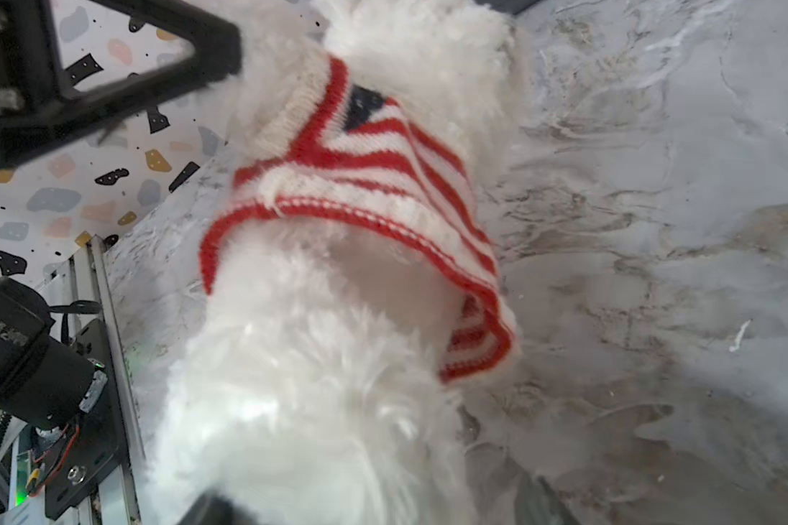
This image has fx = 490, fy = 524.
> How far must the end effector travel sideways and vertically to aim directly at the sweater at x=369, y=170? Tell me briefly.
I'd say 0.0 centimeters left and 2.7 centimeters up.
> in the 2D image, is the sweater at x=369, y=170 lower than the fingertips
No.
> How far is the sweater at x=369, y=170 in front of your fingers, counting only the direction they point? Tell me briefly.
Estimated 9.3 centimeters.
